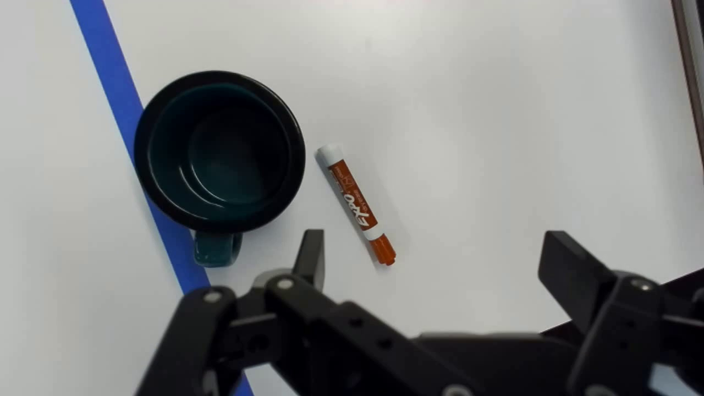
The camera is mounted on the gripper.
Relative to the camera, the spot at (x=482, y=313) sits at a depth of 39.1 centimetres.
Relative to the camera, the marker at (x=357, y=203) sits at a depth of 34.6 centimetres.
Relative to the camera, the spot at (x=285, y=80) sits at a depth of 34.6 centimetres.
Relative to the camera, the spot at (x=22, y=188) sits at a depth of 32.7 centimetres.
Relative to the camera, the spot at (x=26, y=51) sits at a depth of 31.8 centimetres.
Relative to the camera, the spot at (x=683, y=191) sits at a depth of 40.5 centimetres.
